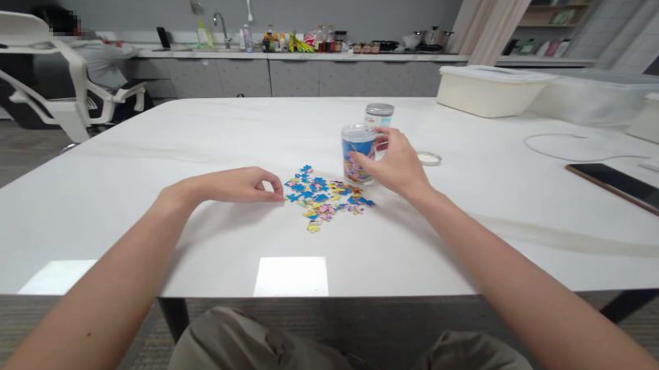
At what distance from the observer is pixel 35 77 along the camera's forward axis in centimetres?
129.9

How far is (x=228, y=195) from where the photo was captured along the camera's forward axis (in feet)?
0.983

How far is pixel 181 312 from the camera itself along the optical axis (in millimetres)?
597

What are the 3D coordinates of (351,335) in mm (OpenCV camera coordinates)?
(64, 599, 846)

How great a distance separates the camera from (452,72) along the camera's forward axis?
30.12 inches

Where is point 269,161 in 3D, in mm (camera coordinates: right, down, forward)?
(-113, -61, 460)

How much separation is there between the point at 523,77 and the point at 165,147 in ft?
3.078

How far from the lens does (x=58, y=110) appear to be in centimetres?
133.6

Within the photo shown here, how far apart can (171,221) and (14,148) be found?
2.606 meters

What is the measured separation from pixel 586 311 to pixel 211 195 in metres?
0.364

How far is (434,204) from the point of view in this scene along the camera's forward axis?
0.300 m

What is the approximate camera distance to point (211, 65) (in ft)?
5.987

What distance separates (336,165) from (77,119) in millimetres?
1889

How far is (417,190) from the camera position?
1.019 ft

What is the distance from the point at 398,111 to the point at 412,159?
2.196 ft

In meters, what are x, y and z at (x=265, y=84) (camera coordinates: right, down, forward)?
(-0.535, -1.126, 1.959)

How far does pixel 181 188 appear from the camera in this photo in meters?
0.273
